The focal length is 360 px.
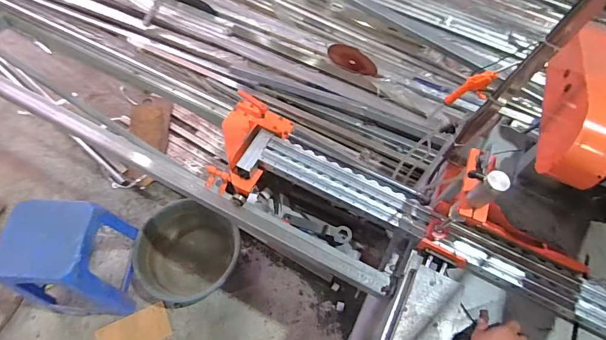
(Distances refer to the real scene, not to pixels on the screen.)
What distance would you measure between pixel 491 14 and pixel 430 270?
1.954m

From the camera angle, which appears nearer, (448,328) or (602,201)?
(448,328)

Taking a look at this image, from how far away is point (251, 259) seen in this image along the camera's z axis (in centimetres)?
151.1

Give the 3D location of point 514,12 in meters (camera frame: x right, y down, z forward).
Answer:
(1.233, -0.917, 2.109)

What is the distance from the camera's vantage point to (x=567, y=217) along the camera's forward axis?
913 mm

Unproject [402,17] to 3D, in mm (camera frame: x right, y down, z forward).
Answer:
(513, -787, 1867)

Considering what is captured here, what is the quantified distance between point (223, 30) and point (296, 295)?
1.418 meters

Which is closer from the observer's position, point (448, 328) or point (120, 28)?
point (448, 328)

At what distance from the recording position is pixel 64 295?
1458 millimetres

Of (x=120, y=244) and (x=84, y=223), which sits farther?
(x=120, y=244)

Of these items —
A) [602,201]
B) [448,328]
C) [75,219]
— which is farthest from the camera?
[75,219]

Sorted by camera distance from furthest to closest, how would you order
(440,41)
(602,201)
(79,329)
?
(440,41)
(79,329)
(602,201)

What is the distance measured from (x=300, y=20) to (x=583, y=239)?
5.508ft

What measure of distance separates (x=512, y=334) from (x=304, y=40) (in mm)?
1663

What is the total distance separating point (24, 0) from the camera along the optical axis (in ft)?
7.248

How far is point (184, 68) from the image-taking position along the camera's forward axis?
1.931m

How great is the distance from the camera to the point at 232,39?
1.929 meters

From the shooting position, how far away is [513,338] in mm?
677

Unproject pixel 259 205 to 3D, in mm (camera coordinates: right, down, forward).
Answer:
(-118, 95, 974)

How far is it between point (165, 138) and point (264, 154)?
99.7 cm

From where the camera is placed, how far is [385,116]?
5.636 ft

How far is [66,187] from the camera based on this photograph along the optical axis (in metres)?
1.653

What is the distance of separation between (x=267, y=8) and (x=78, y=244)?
5.199 ft
